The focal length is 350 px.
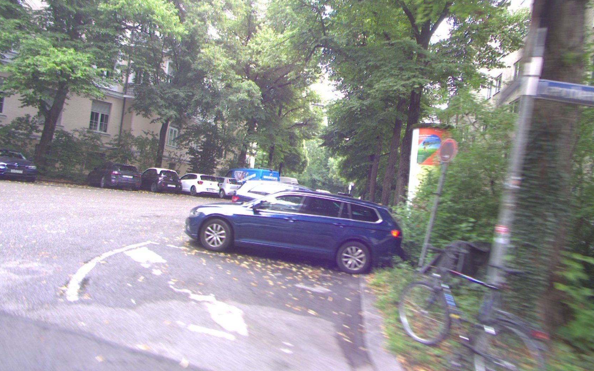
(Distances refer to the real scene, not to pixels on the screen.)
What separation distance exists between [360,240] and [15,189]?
11707mm

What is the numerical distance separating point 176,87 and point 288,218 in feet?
61.8

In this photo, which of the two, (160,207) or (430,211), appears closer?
(430,211)

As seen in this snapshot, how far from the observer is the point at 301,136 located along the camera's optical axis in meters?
46.0

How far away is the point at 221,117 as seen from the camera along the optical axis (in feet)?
75.4

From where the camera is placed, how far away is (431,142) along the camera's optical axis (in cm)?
984

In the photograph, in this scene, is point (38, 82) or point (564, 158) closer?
point (564, 158)

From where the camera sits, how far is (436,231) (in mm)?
6790

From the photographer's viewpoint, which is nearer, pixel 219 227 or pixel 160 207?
pixel 219 227

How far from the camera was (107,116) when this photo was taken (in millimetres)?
28550

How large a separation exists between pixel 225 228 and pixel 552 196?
5461 mm

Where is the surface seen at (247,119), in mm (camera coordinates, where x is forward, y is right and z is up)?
(36039, -5003, 6558)

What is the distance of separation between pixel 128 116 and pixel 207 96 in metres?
10.7

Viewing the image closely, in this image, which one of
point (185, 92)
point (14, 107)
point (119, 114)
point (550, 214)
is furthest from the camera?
point (119, 114)

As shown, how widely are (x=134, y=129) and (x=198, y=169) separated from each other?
6686 millimetres

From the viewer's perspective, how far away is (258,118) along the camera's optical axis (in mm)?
33288

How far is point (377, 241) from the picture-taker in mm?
6744

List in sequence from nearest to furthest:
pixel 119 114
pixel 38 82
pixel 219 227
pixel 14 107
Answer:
pixel 219 227 → pixel 38 82 → pixel 14 107 → pixel 119 114

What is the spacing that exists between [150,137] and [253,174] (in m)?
9.90

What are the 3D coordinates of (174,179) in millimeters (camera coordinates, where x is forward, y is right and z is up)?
(21315, -7308, 373)

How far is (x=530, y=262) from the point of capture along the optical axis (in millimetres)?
3541

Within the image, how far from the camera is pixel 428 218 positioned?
7.27m

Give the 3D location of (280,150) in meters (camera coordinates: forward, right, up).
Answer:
(46.24, -2.22, 4.43)
